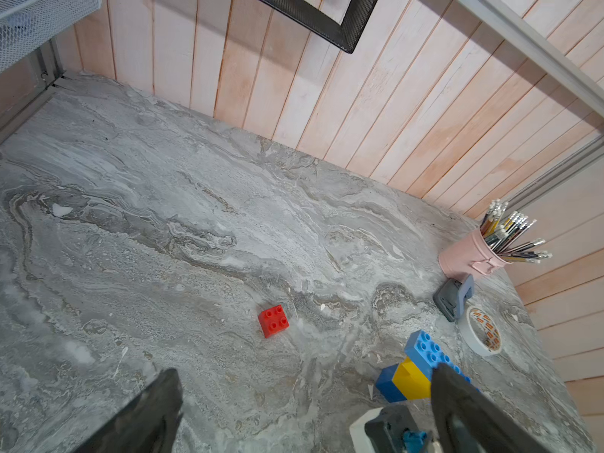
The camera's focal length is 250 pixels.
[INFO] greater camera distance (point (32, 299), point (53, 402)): point (32, 299)
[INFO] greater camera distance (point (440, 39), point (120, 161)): point (440, 39)
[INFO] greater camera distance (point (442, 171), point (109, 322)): point (442, 171)
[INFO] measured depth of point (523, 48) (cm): 45.4
